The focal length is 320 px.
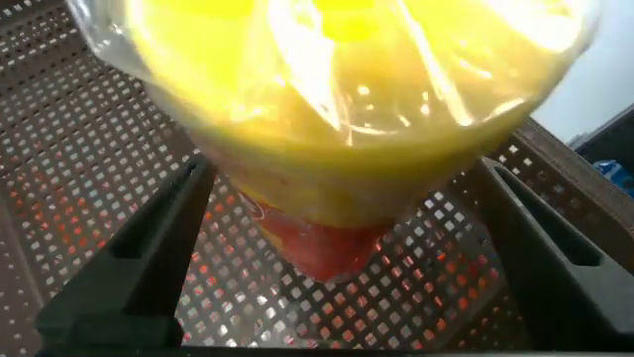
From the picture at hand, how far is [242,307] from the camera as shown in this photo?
226 millimetres

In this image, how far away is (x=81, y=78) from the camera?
0.920 feet

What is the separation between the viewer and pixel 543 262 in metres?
0.09

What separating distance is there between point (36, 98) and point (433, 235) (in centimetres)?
34.3

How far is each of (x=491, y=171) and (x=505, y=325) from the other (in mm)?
142

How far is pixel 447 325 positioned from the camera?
21.3 cm

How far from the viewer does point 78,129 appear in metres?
0.27

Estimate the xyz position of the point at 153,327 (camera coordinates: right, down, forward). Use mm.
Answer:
(-32, 28, 65)

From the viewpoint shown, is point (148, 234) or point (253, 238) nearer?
point (148, 234)

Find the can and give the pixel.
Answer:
(327, 159)

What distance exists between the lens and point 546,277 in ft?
0.28

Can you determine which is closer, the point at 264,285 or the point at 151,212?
the point at 151,212

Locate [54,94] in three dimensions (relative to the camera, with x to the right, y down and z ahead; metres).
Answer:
(-0.221, -0.077, 0.279)

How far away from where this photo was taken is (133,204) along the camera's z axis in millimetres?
245

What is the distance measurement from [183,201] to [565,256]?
0.342ft

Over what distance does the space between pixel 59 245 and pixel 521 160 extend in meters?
0.32

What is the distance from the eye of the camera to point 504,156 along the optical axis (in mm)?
201

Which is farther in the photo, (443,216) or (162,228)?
(443,216)
